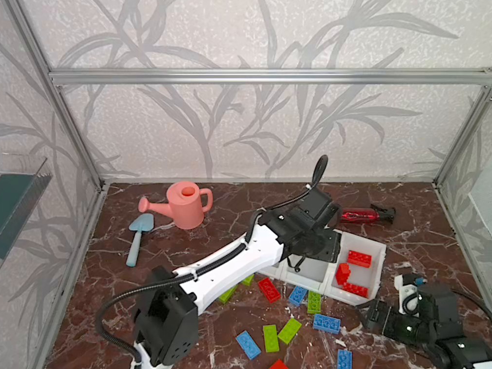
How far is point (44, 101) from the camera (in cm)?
96.9
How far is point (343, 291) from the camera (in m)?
0.934
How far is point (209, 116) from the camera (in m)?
1.080
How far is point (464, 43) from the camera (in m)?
0.914
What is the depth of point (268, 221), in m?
0.615
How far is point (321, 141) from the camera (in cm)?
116.5
